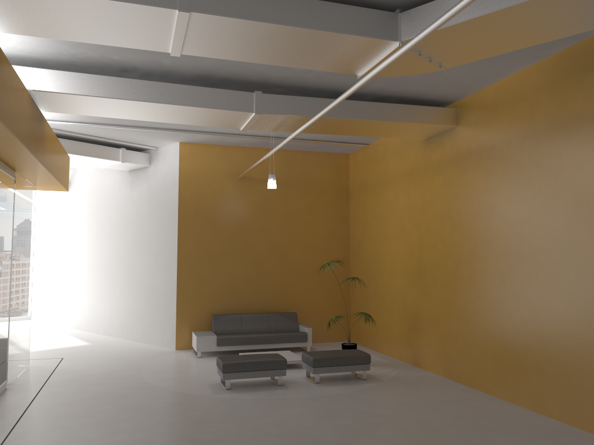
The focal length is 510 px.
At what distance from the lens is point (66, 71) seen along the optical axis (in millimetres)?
6573

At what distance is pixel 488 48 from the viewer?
17.3ft

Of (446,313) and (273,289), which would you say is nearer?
(446,313)

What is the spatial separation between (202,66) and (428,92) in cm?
345

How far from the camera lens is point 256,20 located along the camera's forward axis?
4.68 meters

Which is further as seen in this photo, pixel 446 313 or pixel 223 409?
pixel 446 313

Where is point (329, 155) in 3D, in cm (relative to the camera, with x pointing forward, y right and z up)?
(1233, 77, 161)

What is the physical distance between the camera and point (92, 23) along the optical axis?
4.74 metres

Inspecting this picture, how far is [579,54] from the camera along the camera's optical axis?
6.03m

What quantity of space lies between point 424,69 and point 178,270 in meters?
7.15

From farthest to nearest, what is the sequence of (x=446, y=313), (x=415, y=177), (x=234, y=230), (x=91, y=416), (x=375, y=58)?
(x=234, y=230), (x=415, y=177), (x=446, y=313), (x=91, y=416), (x=375, y=58)

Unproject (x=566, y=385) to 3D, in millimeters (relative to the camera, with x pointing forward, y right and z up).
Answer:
(6104, 3197, -1931)

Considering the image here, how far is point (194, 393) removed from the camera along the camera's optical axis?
7429 mm

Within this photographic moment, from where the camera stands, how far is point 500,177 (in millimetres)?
7285

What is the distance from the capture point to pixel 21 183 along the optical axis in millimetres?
8340

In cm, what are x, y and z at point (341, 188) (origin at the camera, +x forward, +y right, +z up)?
(1237, 107, 82)

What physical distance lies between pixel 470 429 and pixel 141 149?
9306 millimetres

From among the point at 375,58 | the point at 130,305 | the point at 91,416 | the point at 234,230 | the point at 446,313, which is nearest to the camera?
the point at 375,58

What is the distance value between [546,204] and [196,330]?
752cm

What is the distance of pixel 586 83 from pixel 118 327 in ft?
36.2

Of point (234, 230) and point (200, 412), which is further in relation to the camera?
point (234, 230)

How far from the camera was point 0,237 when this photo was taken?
7195 millimetres

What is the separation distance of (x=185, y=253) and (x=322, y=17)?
7304mm
